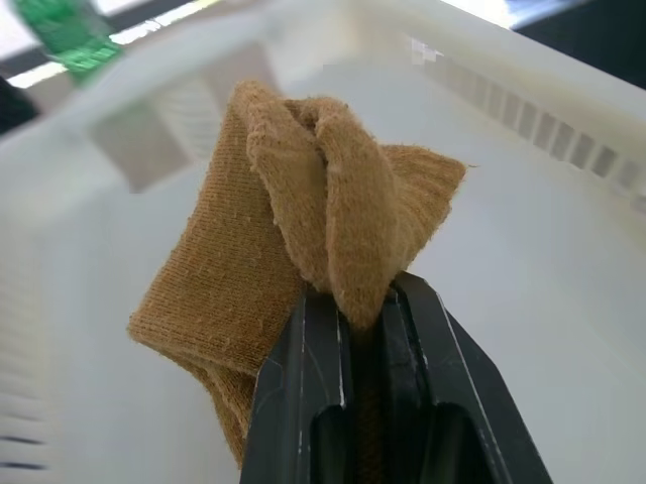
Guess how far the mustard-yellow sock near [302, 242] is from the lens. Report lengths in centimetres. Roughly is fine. roughly 8 centimetres
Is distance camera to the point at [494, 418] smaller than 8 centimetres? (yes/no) yes
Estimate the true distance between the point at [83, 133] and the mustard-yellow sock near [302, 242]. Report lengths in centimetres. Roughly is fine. roughly 21 centimetres
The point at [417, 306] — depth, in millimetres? roughly 68 millimetres
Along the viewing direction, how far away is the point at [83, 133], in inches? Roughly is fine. roughly 9 inches
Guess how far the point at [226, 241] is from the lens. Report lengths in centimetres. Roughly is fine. roughly 10 centimetres
